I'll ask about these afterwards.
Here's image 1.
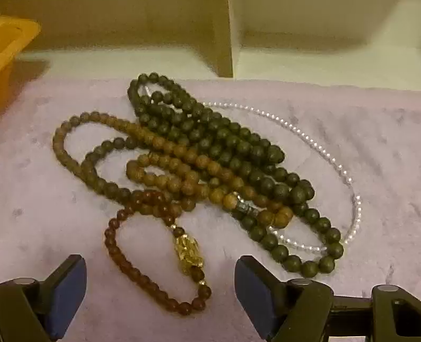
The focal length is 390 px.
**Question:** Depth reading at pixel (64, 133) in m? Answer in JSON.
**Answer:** {"answer_m": 0.26}

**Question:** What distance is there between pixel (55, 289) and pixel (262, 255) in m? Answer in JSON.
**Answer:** {"answer_m": 0.12}

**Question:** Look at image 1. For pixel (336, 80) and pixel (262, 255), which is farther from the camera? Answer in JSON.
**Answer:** {"answer": "pixel (336, 80)"}

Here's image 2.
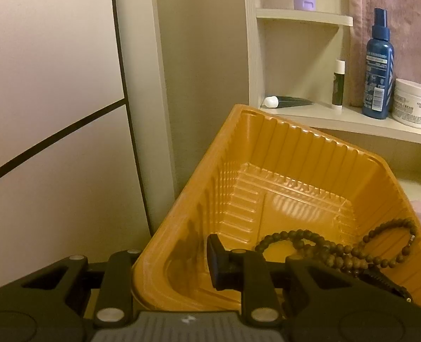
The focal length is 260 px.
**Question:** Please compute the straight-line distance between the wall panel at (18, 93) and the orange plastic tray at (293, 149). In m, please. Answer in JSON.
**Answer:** {"answer_m": 0.32}

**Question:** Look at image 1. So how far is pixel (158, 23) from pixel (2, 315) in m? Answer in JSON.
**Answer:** {"answer_m": 0.36}

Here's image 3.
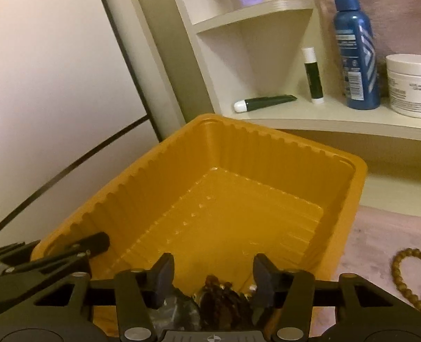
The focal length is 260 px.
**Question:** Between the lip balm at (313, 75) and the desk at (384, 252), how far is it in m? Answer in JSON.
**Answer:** {"answer_m": 0.21}

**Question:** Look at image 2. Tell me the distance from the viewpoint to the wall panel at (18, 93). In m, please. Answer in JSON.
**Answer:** {"answer_m": 0.22}

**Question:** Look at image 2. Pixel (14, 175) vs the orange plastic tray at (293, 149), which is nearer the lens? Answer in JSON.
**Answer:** {"answer": "pixel (14, 175)"}

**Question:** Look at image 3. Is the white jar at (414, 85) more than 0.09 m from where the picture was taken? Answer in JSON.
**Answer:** {"answer": true}

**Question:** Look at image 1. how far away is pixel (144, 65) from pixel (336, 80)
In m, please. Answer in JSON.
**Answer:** {"answer_m": 0.16}

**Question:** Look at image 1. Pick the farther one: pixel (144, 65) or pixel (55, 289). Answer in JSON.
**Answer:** {"answer": "pixel (144, 65)"}

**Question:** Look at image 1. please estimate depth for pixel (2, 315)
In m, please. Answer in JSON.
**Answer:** {"answer_m": 0.07}

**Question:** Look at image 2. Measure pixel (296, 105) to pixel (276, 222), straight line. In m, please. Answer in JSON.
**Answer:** {"answer_m": 0.18}

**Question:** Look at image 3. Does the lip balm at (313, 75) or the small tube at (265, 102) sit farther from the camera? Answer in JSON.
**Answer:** {"answer": "small tube"}

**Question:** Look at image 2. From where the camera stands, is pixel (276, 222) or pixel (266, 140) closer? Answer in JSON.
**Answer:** {"answer": "pixel (276, 222)"}

